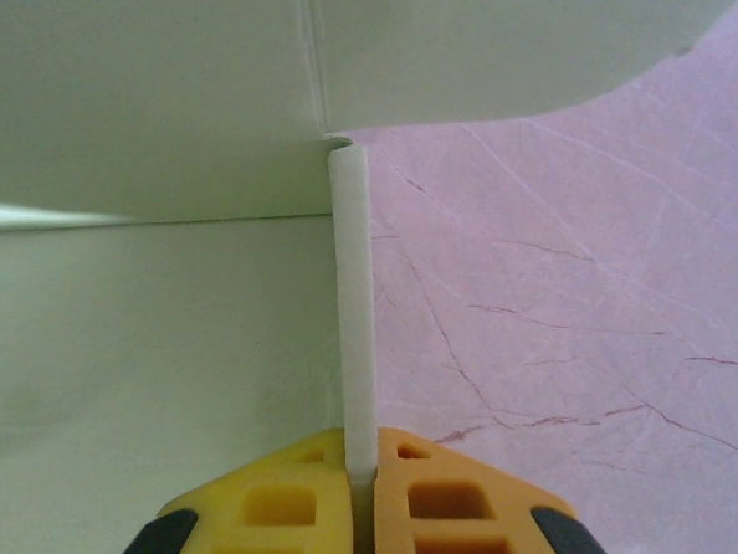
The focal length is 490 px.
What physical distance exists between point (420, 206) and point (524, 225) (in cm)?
2.6

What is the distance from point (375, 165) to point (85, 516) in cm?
10.8

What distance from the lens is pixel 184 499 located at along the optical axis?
2.59 inches

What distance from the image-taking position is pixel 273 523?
0.235 feet

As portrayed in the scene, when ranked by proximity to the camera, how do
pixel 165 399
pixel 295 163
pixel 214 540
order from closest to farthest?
1. pixel 214 540
2. pixel 295 163
3. pixel 165 399

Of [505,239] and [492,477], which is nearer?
[492,477]

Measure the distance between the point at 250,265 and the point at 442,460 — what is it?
0.066 m

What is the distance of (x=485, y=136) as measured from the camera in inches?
4.86

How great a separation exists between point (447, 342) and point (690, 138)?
0.264ft

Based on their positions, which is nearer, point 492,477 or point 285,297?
point 492,477

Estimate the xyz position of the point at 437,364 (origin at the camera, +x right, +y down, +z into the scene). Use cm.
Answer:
(1.6, 2.1, 11.7)

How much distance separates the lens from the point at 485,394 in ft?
0.383

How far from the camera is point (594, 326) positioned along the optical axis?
0.119m

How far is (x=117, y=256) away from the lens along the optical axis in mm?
117

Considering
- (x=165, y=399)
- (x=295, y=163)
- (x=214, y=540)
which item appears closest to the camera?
(x=214, y=540)

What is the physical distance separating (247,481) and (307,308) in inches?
2.04

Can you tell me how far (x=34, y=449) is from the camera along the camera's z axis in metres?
0.111

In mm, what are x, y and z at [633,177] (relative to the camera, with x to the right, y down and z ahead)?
(66, -25, 123)

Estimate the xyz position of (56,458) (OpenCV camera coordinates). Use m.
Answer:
(-0.073, 0.043, 0.111)

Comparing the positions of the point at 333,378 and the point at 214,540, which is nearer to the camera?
the point at 214,540

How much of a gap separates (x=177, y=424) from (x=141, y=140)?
0.217 feet

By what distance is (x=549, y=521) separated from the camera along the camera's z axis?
0.198 ft

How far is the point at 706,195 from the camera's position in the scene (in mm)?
123
